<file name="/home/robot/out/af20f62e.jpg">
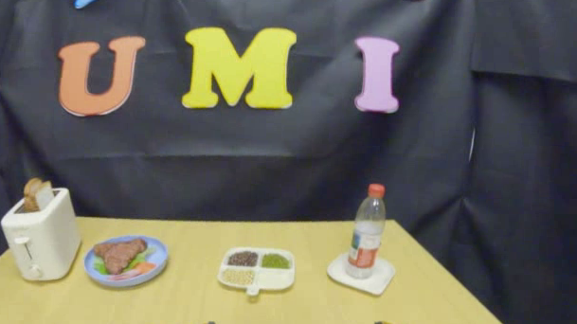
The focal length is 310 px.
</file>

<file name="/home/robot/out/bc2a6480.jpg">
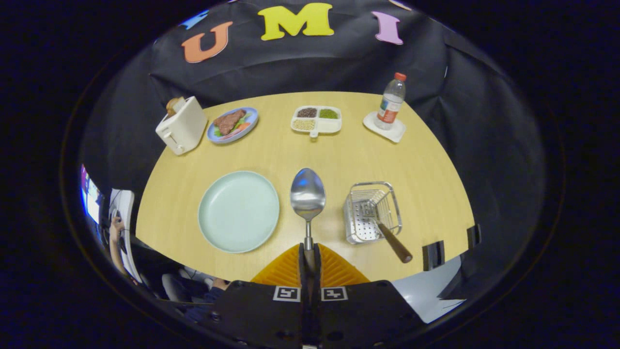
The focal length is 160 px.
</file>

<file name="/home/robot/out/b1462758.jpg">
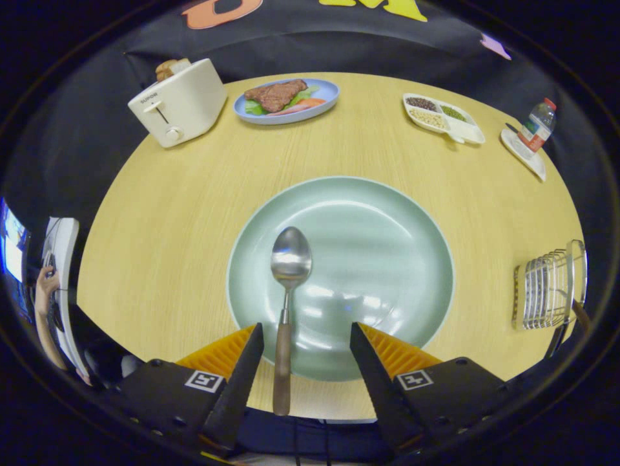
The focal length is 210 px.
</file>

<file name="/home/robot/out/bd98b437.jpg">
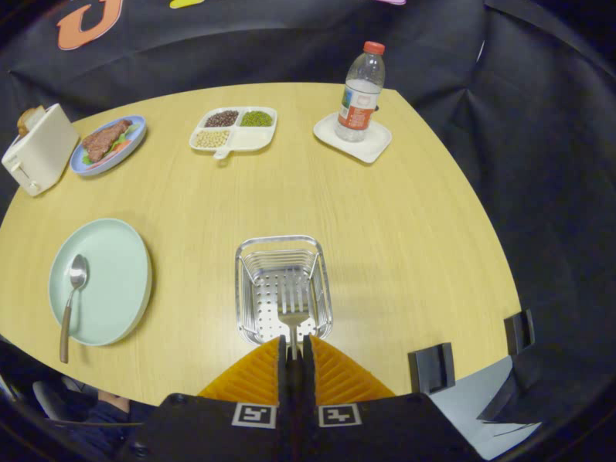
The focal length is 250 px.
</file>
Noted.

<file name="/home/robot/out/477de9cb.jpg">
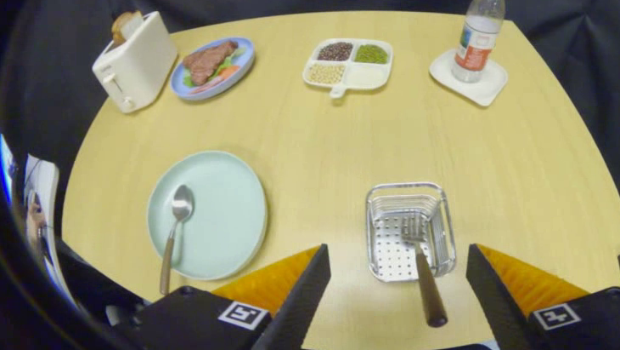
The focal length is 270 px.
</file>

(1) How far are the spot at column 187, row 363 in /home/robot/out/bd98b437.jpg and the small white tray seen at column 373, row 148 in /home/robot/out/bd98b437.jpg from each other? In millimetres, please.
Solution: ~487 mm.
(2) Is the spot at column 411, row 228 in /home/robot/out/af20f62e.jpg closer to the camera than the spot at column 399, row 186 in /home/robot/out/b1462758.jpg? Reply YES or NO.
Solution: NO.
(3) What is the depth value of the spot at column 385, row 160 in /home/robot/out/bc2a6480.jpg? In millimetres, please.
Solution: ~394 mm.
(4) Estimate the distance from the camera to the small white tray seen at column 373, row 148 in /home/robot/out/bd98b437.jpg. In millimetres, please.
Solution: ~434 mm.
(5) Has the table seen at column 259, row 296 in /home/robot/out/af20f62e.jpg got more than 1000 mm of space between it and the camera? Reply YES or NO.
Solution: NO.
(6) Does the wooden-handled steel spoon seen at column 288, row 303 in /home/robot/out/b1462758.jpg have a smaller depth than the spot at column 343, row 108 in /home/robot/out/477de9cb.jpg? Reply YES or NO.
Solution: YES.
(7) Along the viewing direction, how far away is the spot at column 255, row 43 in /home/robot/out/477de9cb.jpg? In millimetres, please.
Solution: ~606 mm.
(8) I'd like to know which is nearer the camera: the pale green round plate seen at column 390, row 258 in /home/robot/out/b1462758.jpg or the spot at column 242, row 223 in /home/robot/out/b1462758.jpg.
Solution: The pale green round plate seen at column 390, row 258 in /home/robot/out/b1462758.jpg.
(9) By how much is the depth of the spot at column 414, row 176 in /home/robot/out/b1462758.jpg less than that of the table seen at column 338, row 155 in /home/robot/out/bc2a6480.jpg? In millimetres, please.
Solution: 168 mm.
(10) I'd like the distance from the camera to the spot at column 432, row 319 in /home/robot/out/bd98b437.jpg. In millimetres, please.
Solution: ~280 mm.
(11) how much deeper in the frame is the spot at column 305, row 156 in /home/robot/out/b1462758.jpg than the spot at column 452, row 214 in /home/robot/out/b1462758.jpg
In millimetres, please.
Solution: ~52 mm.
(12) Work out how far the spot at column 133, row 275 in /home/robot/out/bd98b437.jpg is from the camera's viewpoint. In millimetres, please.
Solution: ~264 mm.
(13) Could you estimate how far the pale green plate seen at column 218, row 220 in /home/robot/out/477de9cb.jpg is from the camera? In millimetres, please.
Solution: ~365 mm.
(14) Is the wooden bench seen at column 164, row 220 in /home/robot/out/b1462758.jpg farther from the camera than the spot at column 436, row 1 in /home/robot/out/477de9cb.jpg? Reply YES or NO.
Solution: NO.
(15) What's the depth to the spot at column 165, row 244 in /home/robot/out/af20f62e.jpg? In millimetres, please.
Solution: ~646 mm.
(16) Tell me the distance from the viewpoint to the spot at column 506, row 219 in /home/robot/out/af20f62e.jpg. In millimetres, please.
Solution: ~818 mm.
